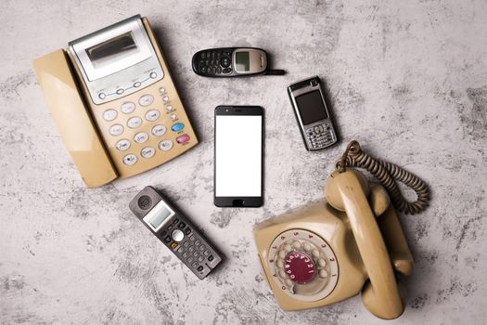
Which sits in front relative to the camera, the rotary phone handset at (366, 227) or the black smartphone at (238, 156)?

the rotary phone handset

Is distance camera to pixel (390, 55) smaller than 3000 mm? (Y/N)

Y

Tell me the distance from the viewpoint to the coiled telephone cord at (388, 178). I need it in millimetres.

1103 mm

